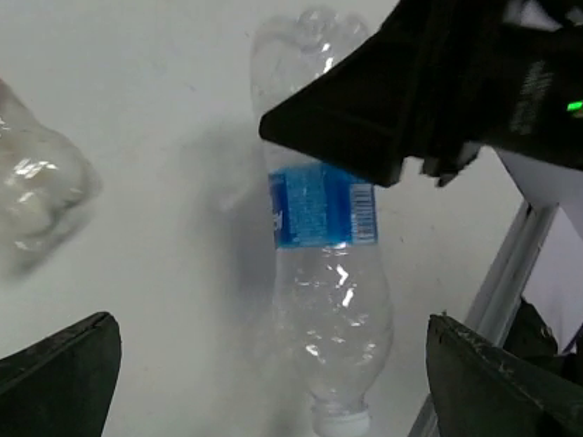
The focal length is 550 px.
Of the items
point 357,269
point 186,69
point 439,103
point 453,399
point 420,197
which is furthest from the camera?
point 420,197

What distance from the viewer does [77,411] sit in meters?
0.12

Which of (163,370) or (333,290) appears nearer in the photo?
(333,290)

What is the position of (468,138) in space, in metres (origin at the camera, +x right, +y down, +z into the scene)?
(0.078, -0.035, 0.246)

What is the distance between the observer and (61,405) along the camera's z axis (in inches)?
4.33

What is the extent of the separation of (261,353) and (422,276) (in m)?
0.20

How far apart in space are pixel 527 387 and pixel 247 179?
0.33 meters

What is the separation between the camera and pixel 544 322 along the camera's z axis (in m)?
0.60

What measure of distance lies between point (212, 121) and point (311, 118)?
15.2cm

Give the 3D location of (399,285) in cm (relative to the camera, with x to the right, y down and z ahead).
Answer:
(9.4, 5.9, 47.8)

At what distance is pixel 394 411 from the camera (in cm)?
43.1

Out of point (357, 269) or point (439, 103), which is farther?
point (357, 269)

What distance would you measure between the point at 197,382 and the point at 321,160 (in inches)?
6.31

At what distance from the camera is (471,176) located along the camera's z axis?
0.61 m

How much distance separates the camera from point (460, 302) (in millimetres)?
528

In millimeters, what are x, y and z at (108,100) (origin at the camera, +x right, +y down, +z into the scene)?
(-116, -74, 355)

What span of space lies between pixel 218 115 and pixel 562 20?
238 millimetres

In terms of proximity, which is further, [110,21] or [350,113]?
[110,21]

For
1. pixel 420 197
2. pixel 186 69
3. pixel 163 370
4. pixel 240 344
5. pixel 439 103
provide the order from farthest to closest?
pixel 420 197 → pixel 186 69 → pixel 240 344 → pixel 163 370 → pixel 439 103

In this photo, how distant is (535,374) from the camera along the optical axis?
97 millimetres

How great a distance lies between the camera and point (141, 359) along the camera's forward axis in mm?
316

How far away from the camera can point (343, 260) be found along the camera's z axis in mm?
285

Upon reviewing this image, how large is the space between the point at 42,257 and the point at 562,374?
43.0cm
